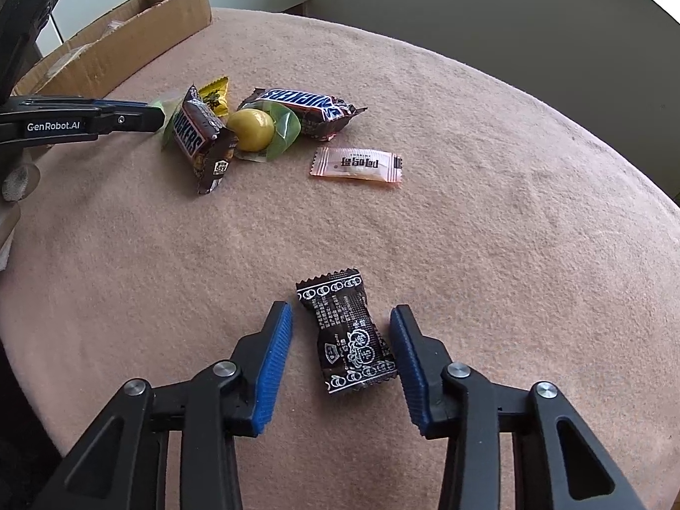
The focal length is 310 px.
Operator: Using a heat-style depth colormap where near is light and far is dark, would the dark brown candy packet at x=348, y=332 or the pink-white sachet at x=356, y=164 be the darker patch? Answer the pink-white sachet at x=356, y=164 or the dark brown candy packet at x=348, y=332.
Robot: The pink-white sachet
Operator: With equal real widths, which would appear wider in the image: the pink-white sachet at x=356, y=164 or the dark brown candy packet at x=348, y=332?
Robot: The dark brown candy packet
